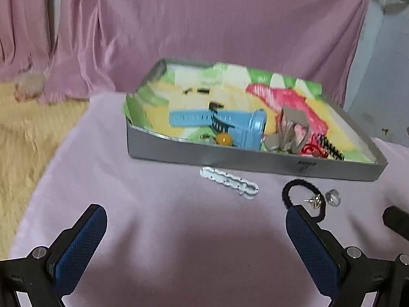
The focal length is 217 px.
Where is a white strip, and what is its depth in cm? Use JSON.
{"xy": [230, 182], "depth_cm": 20.0}
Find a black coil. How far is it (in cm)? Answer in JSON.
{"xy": [331, 147], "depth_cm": 26.5}
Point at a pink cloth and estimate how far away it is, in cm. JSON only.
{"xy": [164, 251], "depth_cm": 13.8}
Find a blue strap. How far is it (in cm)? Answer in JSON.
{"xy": [190, 117], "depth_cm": 25.3}
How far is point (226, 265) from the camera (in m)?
0.14
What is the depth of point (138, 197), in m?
0.17
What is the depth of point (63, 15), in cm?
72.5
